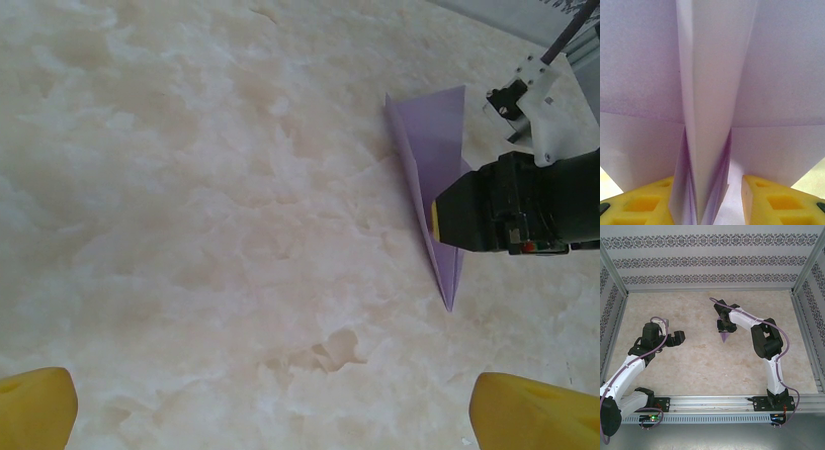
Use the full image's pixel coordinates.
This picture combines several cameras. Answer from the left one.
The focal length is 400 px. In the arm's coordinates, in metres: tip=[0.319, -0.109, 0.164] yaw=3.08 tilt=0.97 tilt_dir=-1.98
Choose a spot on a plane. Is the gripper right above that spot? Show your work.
Plane: pixel (428, 163)
Spot straight below the gripper: (147, 411)
Error right in the picture ≈ 0.233 m
Error up in the picture ≈ 0.228 m
Picture right, in the arm's axes = (cos(yaw), sin(yaw)) = (cos(3.08), sin(3.08)) = (-0.998, 0.062)
Picture up, in the arm's axes = (-sin(yaw), cos(yaw)) = (-0.062, -0.998)
Move = error right × picture right + error up × picture up = 0.233 × (-0.998, 0.062) + 0.228 × (-0.062, -0.998) = (-0.247, -0.213) m
Goal = tip + move = (0.319, -0.109) + (-0.247, -0.213) = (0.072, -0.322) m
Distance to move = √((-0.247)² + (-0.213)²) = 0.326 m
Lined up (within 0.02 m)? 0.326 ≥ 0.02, so no
